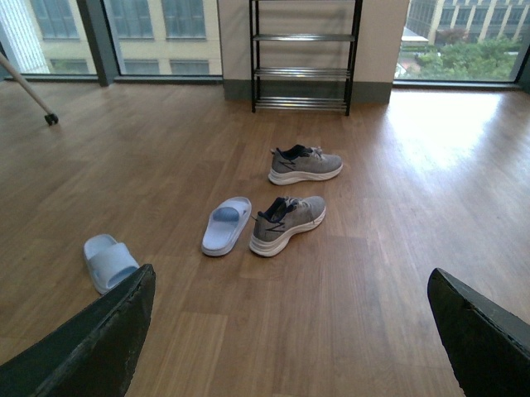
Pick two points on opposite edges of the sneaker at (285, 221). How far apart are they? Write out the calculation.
Actual size ≈ 10.0 cm
Edges: (272, 203), (294, 234)
Apparent size = √((294 − 272)² + (234 − 203)²) = 38 px
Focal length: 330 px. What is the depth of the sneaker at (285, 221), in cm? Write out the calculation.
Depth = focal length × actual size ÷ apparent size = 330 × 10.0 ÷ 38 = 86.8 cm
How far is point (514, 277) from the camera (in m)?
0.766
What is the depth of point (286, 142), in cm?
145.2
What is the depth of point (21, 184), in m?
1.164
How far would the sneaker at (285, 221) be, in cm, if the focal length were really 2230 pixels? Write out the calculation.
Depth = focal length × actual size ÷ apparent size = 2230 × 10.0 ÷ 38 = 586.8 cm
